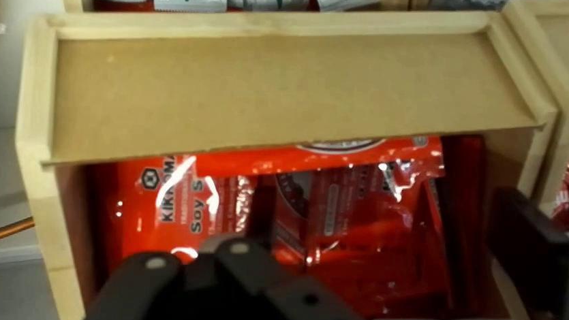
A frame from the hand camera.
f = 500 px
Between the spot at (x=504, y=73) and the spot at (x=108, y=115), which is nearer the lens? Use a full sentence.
Of the two, the spot at (x=108, y=115) and the spot at (x=504, y=73), the one nearest the camera is the spot at (x=108, y=115).
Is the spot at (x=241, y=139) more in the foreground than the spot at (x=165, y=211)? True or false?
true
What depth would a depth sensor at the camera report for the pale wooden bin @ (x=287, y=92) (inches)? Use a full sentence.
The image puts the pale wooden bin @ (x=287, y=92) at a depth of 6.0in.
